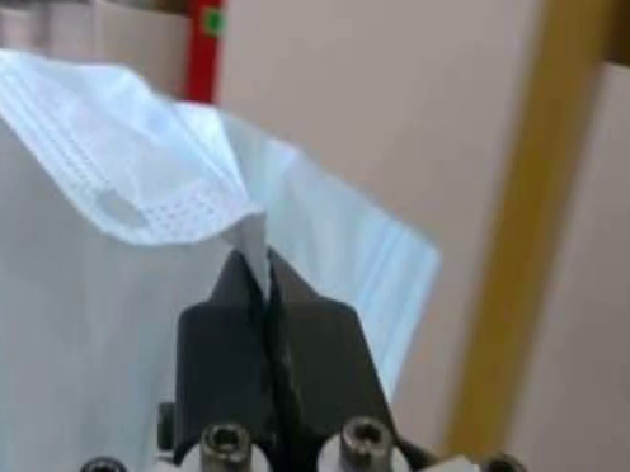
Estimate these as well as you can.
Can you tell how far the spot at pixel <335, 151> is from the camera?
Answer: 1062 millimetres
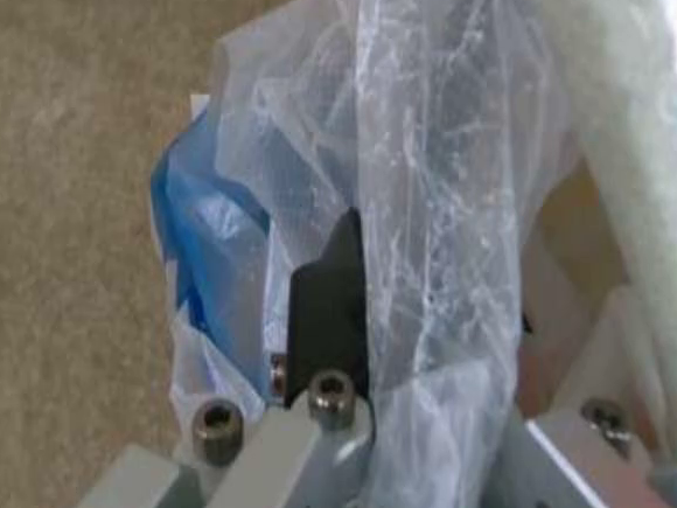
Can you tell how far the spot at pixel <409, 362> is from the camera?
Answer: 100 millimetres
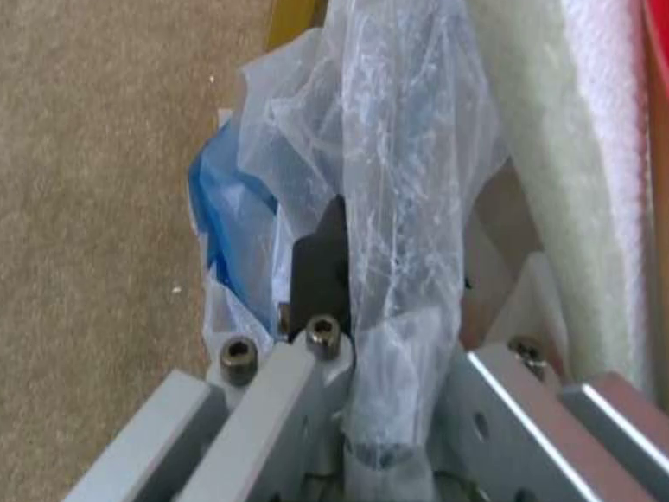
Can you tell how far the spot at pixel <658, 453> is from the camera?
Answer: 73 millimetres
